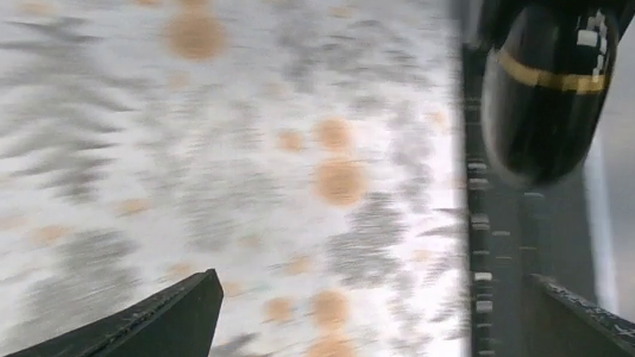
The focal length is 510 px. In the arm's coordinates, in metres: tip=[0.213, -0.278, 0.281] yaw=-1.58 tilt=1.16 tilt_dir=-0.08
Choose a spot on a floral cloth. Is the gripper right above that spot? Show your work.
Floral cloth: pixel (163, 110)
Spot straight below the gripper: (315, 338)
Error right in the picture: about -0.129 m
Error up in the picture: about 0.175 m
Picture right, in the arm's axes = (cos(yaw), sin(yaw)) = (cos(-1.58), sin(-1.58)) = (-0.009, -1.000)
Picture up, in the arm's axes = (-sin(yaw), cos(yaw)) = (1.000, -0.009)
Move = error right * picture right + error up * picture up = -0.129 * (-0.009, -1.000) + 0.175 * (1.000, -0.009) = (0.176, 0.127) m
Target = tip + move = (0.213, -0.278) + (0.176, 0.127) = (0.389, -0.151) m
Length of the move = sqrt(0.176^2 + 0.127^2) = 0.217 m
Lined up (within 0.02 m)? 0.217 >= 0.02, so no
